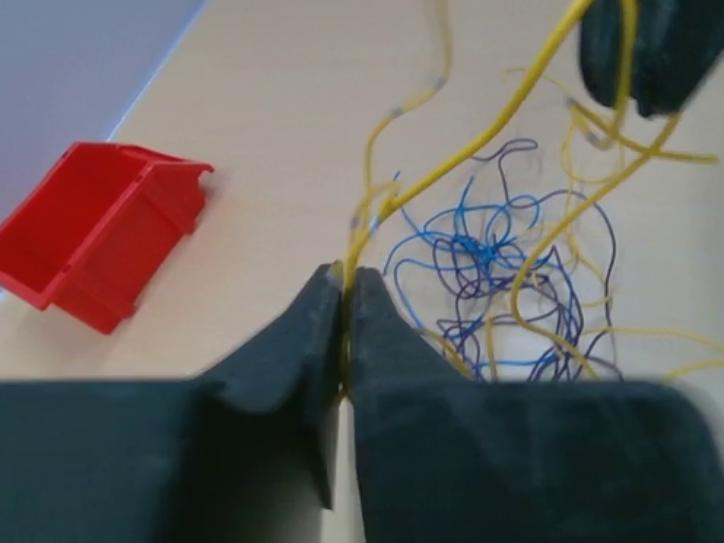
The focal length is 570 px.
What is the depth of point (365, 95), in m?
0.557
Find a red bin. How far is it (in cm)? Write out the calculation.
Location: (91, 199)
Edge pixels: (42, 181), (157, 265)
Size in pixels = √((157 - 42)² + (265 - 181)²) = 142 px
True size ≈ 13.2 cm
Distance from the camera = focal length × true size / size in pixels = 570 × 13.2 / 142 = 53.0 cm
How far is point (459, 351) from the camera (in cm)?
37.6
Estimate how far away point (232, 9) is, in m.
0.748
